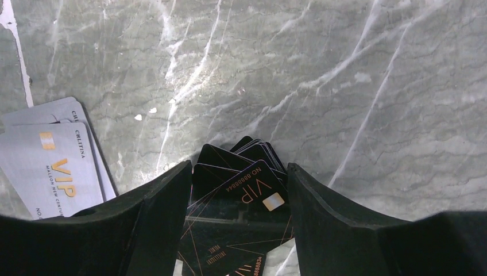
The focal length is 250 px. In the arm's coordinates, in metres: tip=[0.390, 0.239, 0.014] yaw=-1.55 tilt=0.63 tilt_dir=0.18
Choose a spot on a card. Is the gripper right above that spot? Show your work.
Card: pixel (46, 158)
Where the gripper would land: (238, 168)
Gap right in the picture ≈ -0.126 m
Gap up in the picture ≈ 0.003 m
Picture right, in the arm's axes = (cos(yaw), sin(yaw)) = (cos(-1.55), sin(-1.55)) = (0.021, -1.000)
Picture up, in the arm's axes = (-sin(yaw), cos(yaw)) = (1.000, 0.021)
Move = gap right × picture right + gap up × picture up = -0.126 × (0.021, -1.000) + 0.003 × (1.000, 0.021) = (0.000, 0.126) m
Goal = tip + move = (0.390, 0.239) + (0.000, 0.126) = (0.390, 0.365) m
Length of the move = √(0.000² + 0.126²) = 0.126 m
Lined up (within 0.02 m)? 0.126 ≥ 0.02, so no
